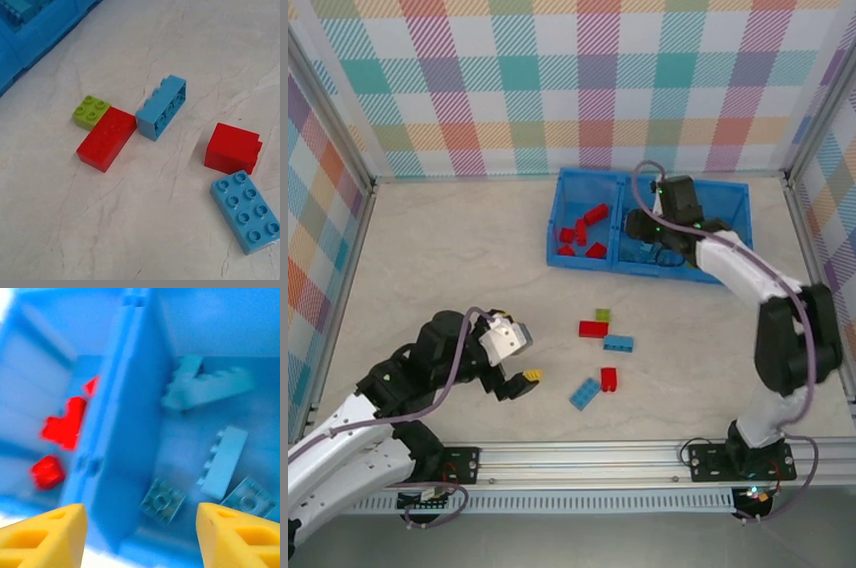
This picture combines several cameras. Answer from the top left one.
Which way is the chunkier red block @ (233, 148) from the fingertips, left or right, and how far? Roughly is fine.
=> Right: 9 centimeters
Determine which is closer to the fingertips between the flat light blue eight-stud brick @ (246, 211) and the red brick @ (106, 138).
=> The flat light blue eight-stud brick
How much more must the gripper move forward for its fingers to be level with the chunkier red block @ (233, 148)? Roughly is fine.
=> About 17 centimeters
